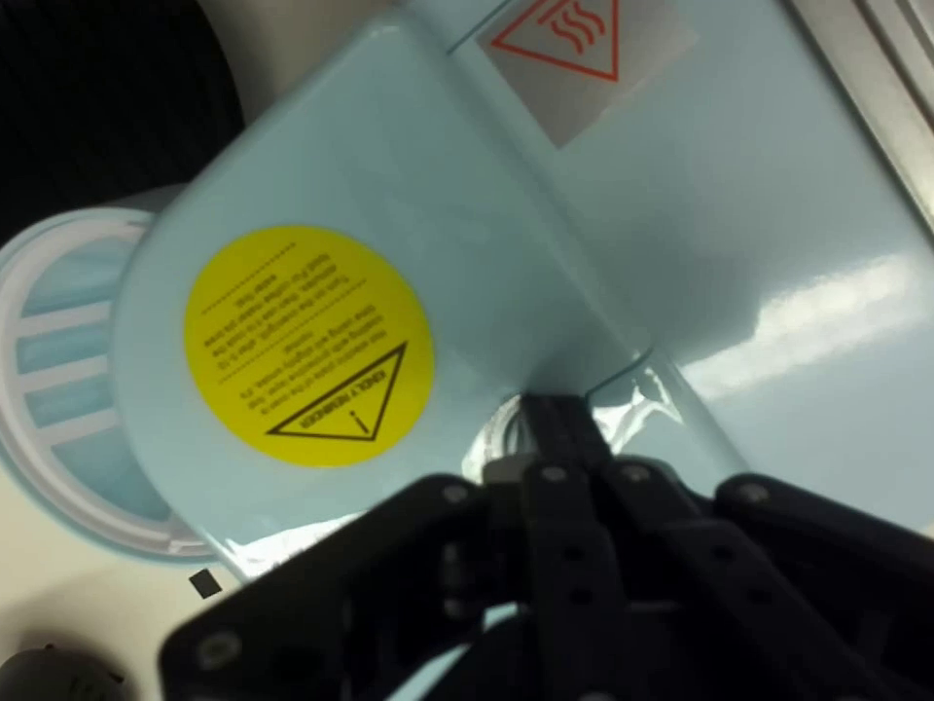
(1) Do you know how wide the round yellow sticker is?
[A] 64 mm
[B] 45 mm
[C] 128 mm
[D] 91 mm
Solution: A
(2) the round yellow sticker vs the light-blue basket, which is further away
[A] the light-blue basket
[B] the round yellow sticker
Solution: A
(3) Estimate, in the real 3D scene, the distance from the light-blue basket seen at x=74, y=375 to the round yellow sticker seen at x=312, y=345.
[A] 105 mm
[B] 50 mm
Solution: A
